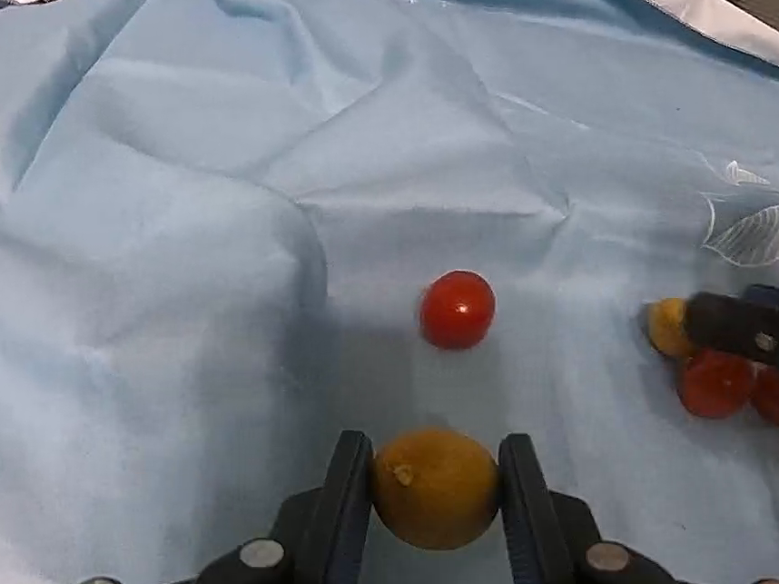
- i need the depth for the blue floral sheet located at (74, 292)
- 151 mm.
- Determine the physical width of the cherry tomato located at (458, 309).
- 26 mm.
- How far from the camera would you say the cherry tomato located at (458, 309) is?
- 190 mm.
